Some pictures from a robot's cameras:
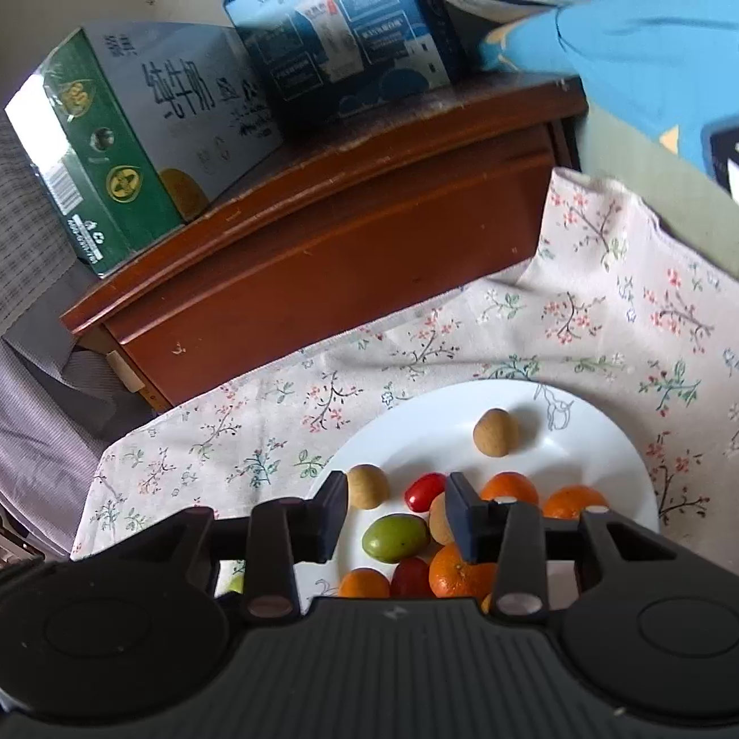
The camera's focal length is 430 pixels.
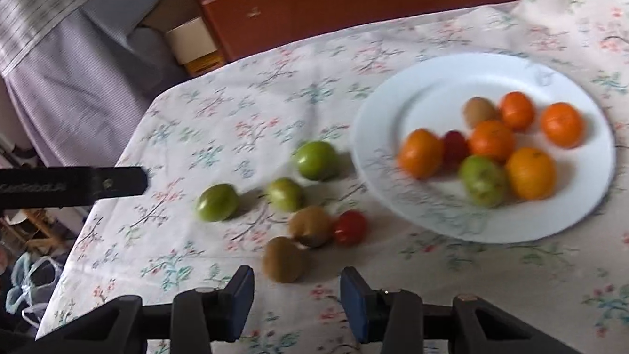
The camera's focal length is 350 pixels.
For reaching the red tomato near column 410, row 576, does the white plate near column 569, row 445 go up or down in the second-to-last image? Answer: down
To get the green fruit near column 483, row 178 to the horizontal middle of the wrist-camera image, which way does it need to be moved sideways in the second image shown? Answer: left
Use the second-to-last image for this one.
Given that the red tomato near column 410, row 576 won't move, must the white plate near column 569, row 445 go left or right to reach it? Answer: left
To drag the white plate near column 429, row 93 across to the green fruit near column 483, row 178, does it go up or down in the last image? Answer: down
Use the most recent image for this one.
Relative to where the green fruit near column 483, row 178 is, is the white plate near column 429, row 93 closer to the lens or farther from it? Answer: farther
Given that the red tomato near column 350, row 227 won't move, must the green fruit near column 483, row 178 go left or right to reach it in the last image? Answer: left
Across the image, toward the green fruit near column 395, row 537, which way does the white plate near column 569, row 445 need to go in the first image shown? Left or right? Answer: left
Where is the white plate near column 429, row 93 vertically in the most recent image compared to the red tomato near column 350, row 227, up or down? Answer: up
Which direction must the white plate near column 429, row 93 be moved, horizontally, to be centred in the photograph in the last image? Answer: left
